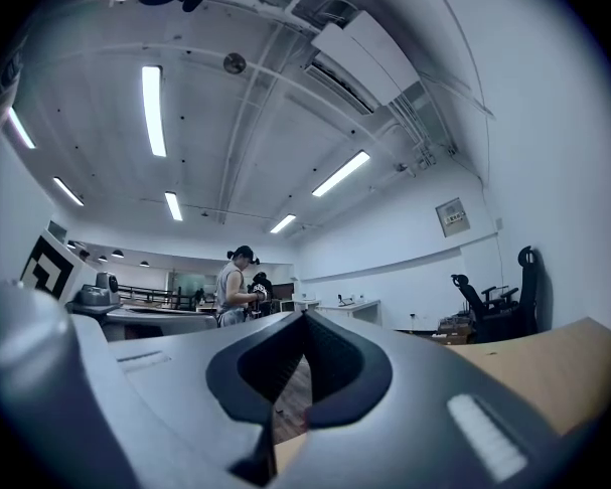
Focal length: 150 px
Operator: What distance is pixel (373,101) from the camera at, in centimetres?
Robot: 111.2 centimetres.
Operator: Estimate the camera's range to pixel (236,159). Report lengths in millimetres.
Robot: 2334 millimetres.
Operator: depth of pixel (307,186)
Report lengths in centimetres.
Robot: 317.3 centimetres.
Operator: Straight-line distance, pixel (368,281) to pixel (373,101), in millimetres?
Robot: 3162 millimetres.
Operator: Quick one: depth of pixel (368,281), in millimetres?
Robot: 3195 millimetres.
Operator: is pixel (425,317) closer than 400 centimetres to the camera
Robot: Yep.
